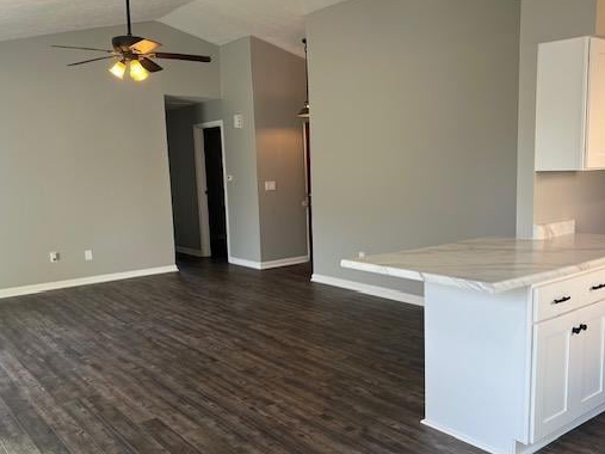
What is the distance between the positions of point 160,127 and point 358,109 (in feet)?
9.95

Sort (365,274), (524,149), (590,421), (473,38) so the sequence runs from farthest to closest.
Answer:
(365,274) → (473,38) → (524,149) → (590,421)

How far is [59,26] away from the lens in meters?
6.30

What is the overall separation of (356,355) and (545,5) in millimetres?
2612

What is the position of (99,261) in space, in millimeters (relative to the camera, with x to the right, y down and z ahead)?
(-2648, 445, 7162)

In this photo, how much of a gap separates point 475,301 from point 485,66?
8.96 feet

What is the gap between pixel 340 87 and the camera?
606 cm

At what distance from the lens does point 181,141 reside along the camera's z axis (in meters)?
9.16

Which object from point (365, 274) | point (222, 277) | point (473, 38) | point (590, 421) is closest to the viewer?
point (590, 421)

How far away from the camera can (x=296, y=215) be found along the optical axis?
7.99 metres

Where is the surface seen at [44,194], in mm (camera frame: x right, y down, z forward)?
(-3143, -398, 6717)

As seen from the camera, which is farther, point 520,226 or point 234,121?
point 234,121

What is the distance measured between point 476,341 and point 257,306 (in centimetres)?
328

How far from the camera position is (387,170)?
5623 mm

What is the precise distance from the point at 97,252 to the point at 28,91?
2.10 m

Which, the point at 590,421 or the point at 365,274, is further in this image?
the point at 365,274

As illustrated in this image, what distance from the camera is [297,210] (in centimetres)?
800

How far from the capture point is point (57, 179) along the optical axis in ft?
22.3

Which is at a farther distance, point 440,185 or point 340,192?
point 340,192

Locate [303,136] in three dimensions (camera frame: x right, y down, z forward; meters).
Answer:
(0.02, -1.31, 8.01)

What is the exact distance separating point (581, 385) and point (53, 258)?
6090 millimetres

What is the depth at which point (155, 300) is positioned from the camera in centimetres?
606

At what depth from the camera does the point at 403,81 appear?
5343 millimetres
